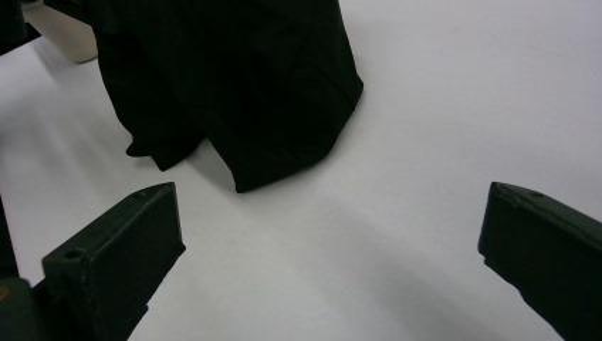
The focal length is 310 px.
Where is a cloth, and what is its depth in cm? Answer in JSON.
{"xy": [230, 71], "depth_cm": 16.9}
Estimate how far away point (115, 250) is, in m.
0.063
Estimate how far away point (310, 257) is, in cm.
16.1
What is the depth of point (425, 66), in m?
0.234
